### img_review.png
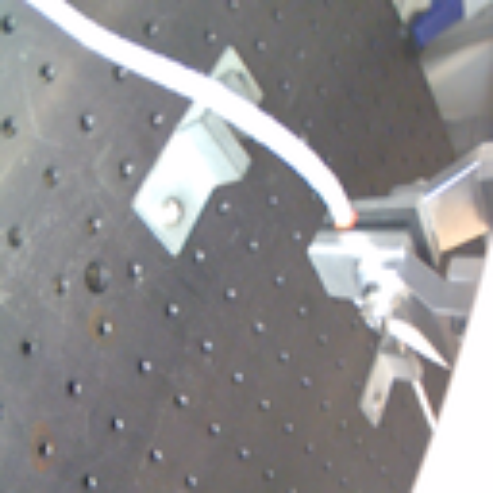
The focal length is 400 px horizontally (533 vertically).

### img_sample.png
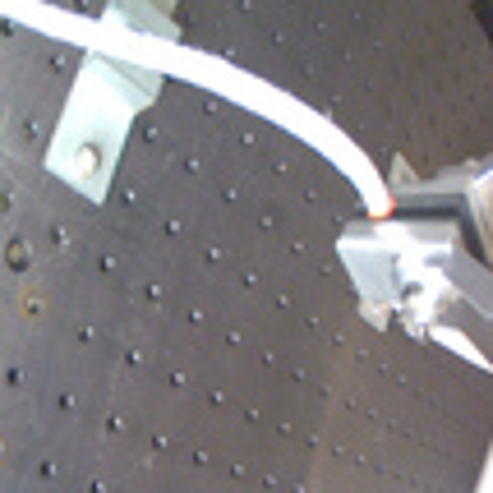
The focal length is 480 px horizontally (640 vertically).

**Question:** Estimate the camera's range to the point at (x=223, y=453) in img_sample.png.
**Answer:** 25.0 cm

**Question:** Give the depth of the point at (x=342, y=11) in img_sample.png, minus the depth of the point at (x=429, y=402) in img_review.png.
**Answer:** -6.0 cm

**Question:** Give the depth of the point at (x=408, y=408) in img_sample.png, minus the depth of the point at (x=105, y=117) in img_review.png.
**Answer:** 16.8 cm

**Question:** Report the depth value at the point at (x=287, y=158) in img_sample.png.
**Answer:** 27.1 cm

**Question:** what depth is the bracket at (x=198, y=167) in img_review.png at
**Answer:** 20.3 cm

